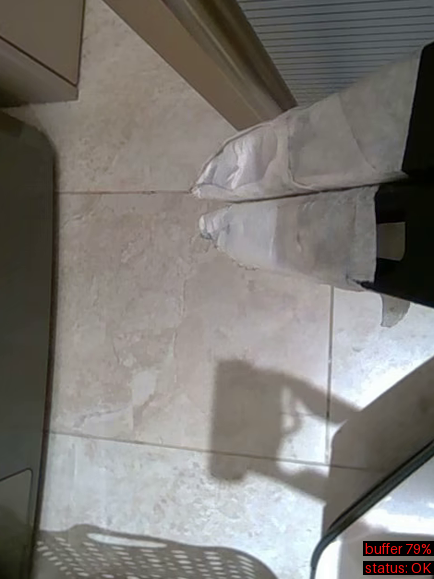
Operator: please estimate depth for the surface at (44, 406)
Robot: 32.6 inches
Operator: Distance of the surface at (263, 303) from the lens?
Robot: 30.1 inches
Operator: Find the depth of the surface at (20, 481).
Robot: 31.2 inches
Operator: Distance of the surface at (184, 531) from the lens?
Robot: 31.0 inches
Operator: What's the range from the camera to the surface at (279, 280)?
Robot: 30.1 inches
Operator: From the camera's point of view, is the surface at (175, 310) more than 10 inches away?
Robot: yes
